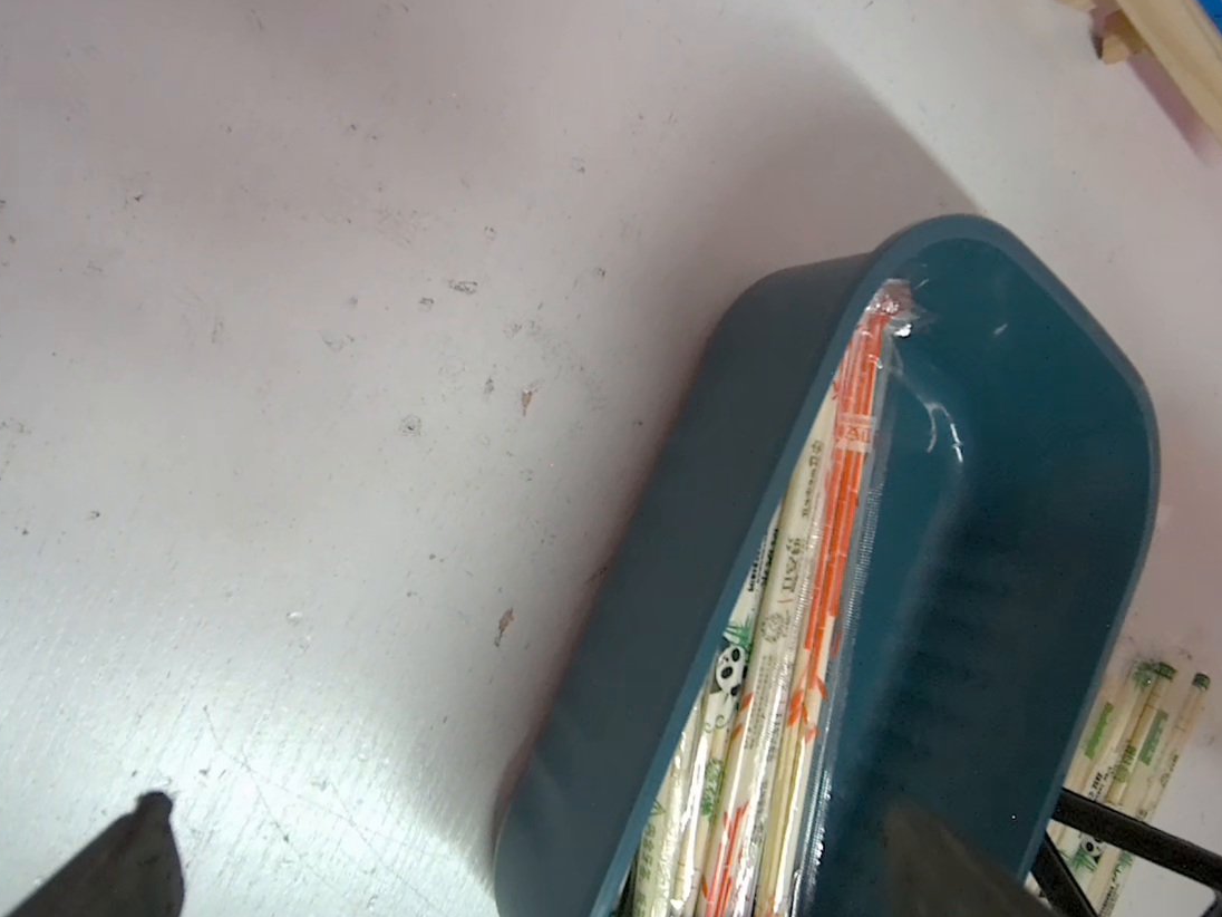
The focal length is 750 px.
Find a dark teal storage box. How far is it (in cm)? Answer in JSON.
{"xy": [1020, 453], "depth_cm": 26.9}
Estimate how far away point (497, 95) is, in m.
0.196
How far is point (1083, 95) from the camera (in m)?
0.296
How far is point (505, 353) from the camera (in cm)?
20.6
